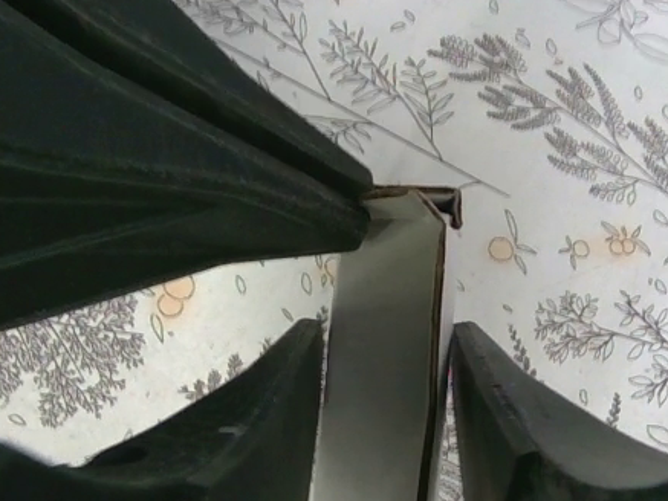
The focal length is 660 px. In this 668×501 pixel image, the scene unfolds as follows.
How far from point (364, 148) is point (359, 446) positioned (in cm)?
11.7

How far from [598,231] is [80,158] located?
0.184m

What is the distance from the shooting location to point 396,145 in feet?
0.740

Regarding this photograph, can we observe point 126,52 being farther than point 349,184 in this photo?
No

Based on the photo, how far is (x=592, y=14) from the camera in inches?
8.93

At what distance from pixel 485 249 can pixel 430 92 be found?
0.057 metres

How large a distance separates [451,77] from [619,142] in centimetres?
6.3

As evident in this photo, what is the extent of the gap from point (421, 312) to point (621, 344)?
4.85 inches

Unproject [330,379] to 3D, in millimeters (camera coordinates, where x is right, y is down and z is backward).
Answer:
(0, 28, -142)

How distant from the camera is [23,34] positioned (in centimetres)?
8.0

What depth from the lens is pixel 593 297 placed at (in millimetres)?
220

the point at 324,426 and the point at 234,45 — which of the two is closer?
the point at 324,426

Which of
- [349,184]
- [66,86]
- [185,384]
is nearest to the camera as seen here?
[66,86]

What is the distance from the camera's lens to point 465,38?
227 mm

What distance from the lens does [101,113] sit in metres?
0.087

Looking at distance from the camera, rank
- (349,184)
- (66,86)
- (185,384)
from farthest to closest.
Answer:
(185,384) > (349,184) > (66,86)

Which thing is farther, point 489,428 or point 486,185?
point 486,185

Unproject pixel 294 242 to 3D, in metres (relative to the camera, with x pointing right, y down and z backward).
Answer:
(-0.007, -0.002, -0.125)

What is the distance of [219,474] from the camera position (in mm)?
67

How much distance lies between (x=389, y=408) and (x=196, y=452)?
63 mm

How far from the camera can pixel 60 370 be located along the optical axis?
0.223 metres

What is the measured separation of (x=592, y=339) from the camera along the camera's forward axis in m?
0.219

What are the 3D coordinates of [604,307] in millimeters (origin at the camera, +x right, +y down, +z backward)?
(93, 20, -219)
